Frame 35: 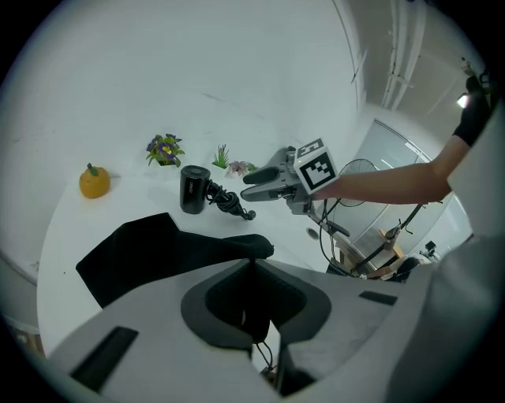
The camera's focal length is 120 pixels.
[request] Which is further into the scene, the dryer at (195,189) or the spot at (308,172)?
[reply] the dryer at (195,189)
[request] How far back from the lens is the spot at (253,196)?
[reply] approximately 24.8 cm
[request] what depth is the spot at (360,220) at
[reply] approximately 194.6 cm
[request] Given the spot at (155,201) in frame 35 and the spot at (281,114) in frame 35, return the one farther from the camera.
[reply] the spot at (281,114) in frame 35
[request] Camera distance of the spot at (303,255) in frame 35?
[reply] approximately 35.1 cm
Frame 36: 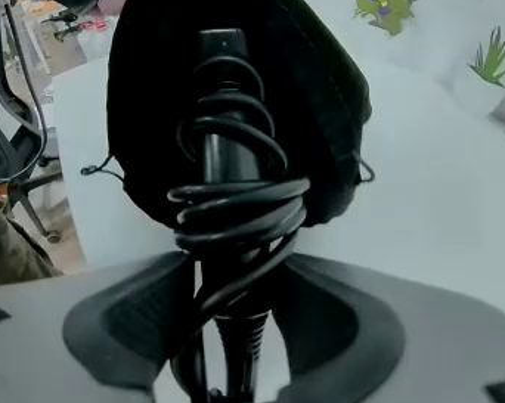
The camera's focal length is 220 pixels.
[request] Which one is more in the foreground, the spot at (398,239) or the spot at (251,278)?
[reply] the spot at (251,278)
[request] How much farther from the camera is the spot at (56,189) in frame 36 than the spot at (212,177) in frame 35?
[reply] 50.6 cm
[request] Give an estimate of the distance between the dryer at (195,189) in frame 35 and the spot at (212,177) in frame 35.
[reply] approximately 24.4 cm
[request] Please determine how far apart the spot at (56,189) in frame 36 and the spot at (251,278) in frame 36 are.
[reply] approximately 141.0 cm
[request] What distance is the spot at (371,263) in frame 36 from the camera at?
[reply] approximately 17.3 cm
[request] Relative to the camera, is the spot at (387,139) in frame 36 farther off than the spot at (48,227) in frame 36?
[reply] no
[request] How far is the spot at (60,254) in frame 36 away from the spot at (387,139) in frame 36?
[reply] approximately 126.4 cm
